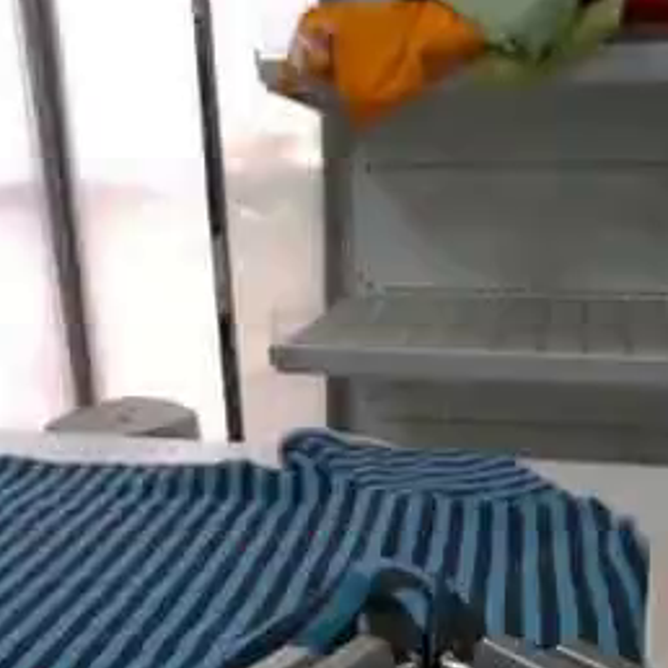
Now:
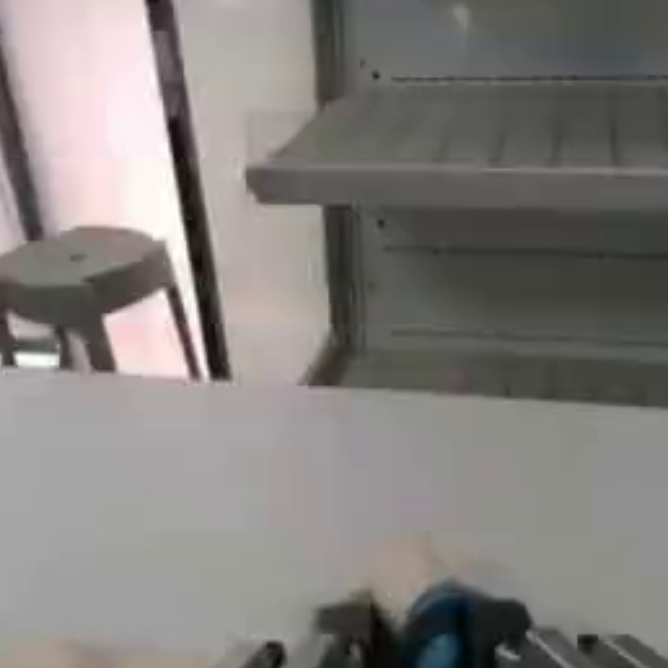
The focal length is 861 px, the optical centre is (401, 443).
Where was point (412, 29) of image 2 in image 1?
[400, 254]
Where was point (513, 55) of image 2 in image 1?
[475, 274]
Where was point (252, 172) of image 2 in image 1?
[274, 349]
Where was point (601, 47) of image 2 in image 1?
[541, 270]
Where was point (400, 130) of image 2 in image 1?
[385, 325]
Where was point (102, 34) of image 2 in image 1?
[159, 250]
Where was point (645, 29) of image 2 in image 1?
[573, 258]
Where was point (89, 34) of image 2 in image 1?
[149, 250]
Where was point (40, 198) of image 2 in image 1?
[93, 374]
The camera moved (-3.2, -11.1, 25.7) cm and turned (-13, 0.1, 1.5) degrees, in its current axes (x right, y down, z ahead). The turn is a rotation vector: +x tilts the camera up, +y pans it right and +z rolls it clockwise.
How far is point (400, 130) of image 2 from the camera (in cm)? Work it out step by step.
In image 1: (385, 325)
Lens distortion: small
Corrected for the turn = (385, 325) rotated by (13, -0.1, -1.5) degrees = (377, 116)
Parallax in x = 377 - 400 = -23 px
Pixels from centre = 377 - 401 = -24 px
Depth = (focal length · move right - pixels from centre · move ahead) / parallax = (861 · (-3.2) - (-24) · 25.7) / (-23) = (-2755.2 - (-616.8)) / (-23) = -2138.4 / (-23) = 93.0 cm
